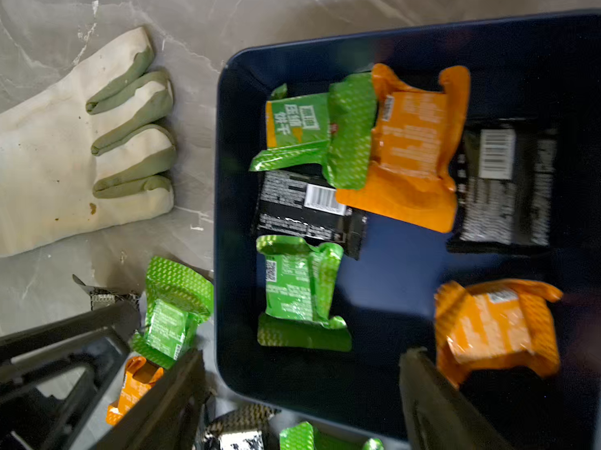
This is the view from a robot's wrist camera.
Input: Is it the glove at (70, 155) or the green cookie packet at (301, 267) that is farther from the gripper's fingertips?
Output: glove
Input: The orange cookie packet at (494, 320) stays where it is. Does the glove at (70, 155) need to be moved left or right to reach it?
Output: right
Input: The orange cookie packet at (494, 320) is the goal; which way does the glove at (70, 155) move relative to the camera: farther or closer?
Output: closer
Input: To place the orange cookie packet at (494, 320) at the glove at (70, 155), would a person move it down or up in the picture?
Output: up
